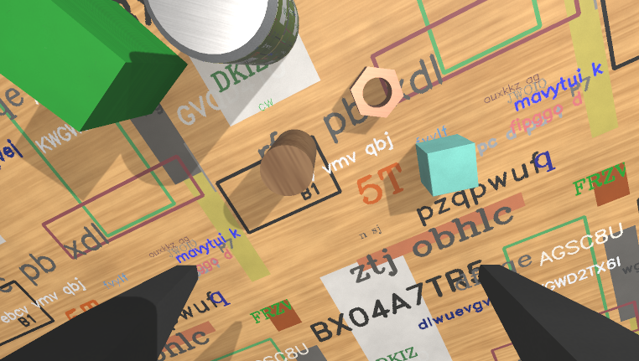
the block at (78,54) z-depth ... 20 cm
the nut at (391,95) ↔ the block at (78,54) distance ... 21 cm
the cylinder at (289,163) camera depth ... 24 cm
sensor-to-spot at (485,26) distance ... 26 cm
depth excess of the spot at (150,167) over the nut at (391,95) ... 5 cm
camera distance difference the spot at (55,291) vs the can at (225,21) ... 21 cm
